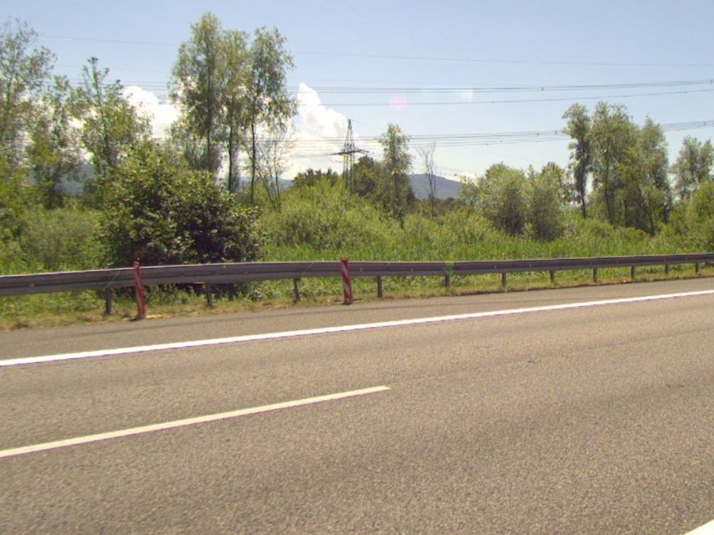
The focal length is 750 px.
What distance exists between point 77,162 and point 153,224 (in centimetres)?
3213

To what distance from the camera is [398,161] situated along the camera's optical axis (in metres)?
67.4

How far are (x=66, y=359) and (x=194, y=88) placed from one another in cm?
3440

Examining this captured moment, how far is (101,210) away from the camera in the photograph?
1636 cm

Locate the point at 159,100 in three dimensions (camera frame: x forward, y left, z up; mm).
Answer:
(41131, 10658, 8763)

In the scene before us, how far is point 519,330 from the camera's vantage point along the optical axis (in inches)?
429

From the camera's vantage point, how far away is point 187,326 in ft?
38.4

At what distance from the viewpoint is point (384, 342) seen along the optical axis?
9.84m

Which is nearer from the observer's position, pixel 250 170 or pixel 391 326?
pixel 391 326

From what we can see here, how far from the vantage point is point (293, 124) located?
136 feet

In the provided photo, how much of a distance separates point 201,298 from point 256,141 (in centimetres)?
2657

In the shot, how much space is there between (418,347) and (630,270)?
1789 cm

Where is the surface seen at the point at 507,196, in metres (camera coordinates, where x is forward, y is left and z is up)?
(44.27, -9.07, 4.08)

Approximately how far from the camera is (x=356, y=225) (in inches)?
1313

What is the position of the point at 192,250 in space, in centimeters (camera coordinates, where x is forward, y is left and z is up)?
(1634, 350, 36)

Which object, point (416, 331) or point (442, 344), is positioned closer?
point (442, 344)

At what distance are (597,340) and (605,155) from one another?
6792 centimetres

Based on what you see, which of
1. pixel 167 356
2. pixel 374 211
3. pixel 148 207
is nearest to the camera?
pixel 167 356

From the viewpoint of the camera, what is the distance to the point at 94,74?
33238 mm

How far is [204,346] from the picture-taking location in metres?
9.78

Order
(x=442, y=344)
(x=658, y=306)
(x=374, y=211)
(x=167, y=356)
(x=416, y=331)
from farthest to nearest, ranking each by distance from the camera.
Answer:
(x=374, y=211)
(x=658, y=306)
(x=416, y=331)
(x=442, y=344)
(x=167, y=356)

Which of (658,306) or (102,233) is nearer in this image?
(658,306)

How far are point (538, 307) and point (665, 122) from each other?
71.7 metres
